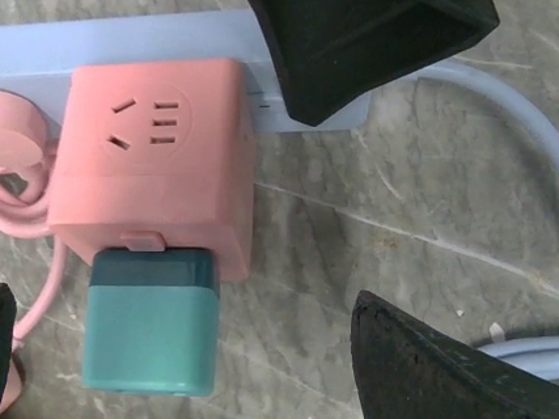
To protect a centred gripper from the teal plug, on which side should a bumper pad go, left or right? Left
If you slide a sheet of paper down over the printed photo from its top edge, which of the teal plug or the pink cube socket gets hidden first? The pink cube socket
